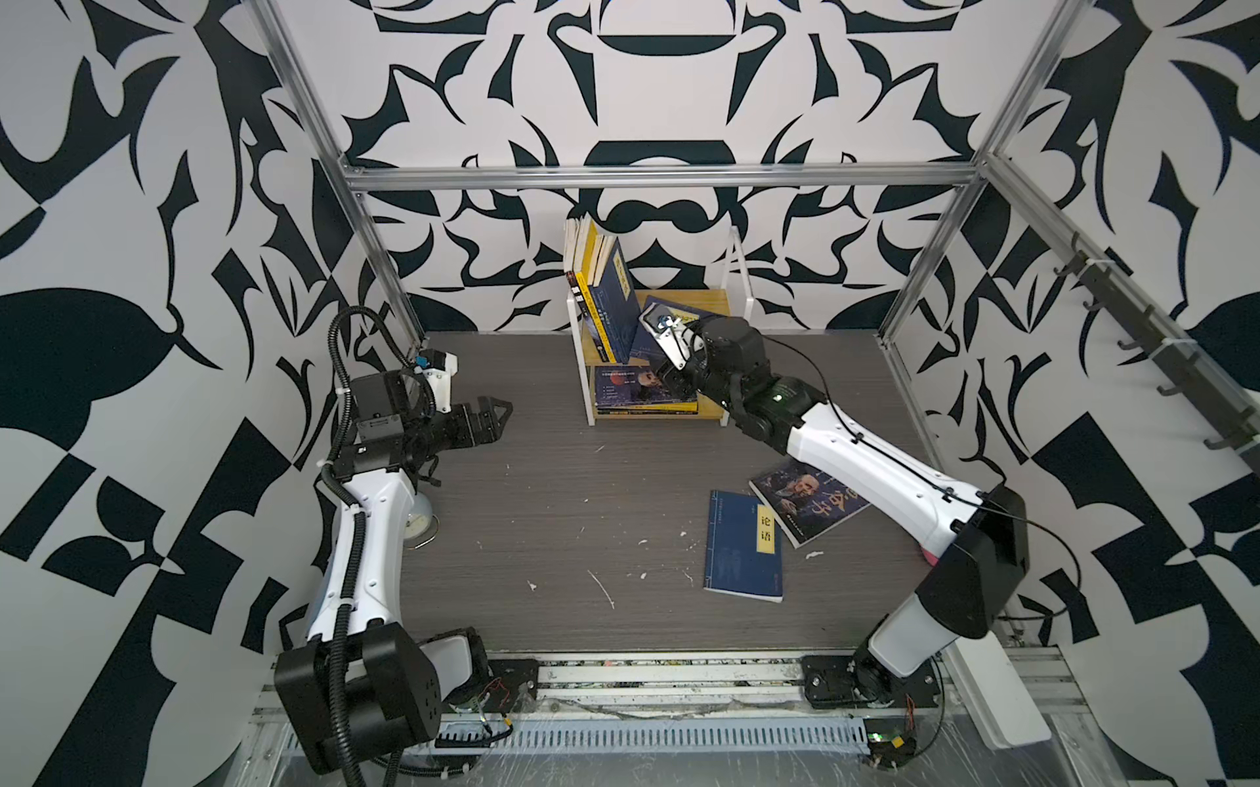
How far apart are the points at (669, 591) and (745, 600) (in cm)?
12.8
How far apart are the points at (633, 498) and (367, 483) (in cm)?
52.9
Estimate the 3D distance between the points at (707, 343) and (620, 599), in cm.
49.3
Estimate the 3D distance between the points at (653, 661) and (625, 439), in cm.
40.7
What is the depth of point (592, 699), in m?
0.742
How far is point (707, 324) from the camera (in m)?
0.606
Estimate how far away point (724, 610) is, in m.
0.847
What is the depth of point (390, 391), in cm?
61.8
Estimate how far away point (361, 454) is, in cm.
55.3
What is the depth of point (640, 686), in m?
0.765
